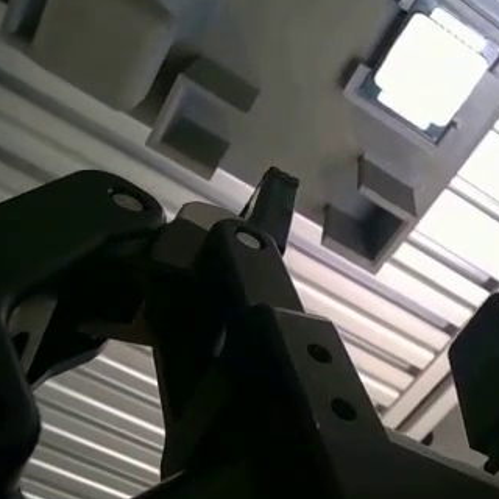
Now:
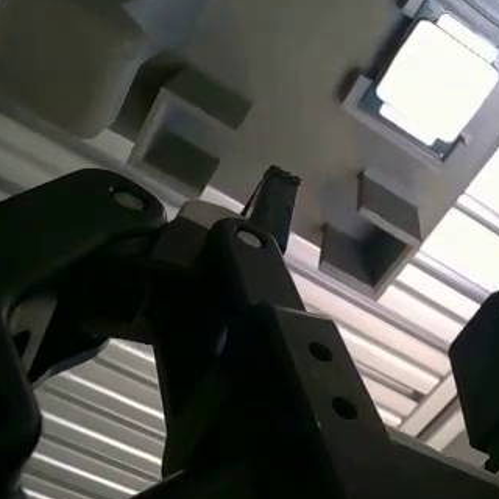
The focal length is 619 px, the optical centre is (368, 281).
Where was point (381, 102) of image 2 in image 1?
[379, 89]
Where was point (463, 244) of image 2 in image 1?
[456, 223]
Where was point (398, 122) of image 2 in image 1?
[395, 108]
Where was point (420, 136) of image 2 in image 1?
[415, 121]
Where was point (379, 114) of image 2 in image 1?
[377, 100]
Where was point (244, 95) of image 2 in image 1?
[252, 83]
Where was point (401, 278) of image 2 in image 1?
[397, 256]
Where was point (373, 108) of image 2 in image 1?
[372, 95]
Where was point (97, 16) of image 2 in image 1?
[134, 4]
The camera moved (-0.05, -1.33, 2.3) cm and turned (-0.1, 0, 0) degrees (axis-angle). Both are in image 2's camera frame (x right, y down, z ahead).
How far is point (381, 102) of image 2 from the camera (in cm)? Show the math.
In image 1: (379, 89)
Lens distortion: small
With the camera's turn undone = (379, 89) rotated by (0.1, 0, 0) degrees = (379, 88)
Shift in y = 88 − 102 = -14 px
Pixels from centre = 88 − 281 = -193 px
Depth = (focal length × move down − pixels from centre × move ahead) / shift = (619 × (-1.33) − (-193) × 2.3) / (-14) = (-823.27 − (-443.9)) / (-14) = -379.37 / (-14) = 27.1 cm
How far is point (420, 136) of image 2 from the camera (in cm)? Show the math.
In image 1: (415, 121)
Lens distortion: small
With the camera's turn undone = (415, 121) rotated by (0.1, 0, 0) degrees = (415, 120)
Shift in y = 120 − 136 = -16 px
Pixels from centre = 120 − 281 = -161 px
Depth = (focal length × move down − pixels from centre × move ahead) / shift = (619 × (-1.33) − (-161) × 2.3) / (-16) = (-823.27 − (-370.3)) / (-16) = -452.97 / (-16) = 28.3 cm
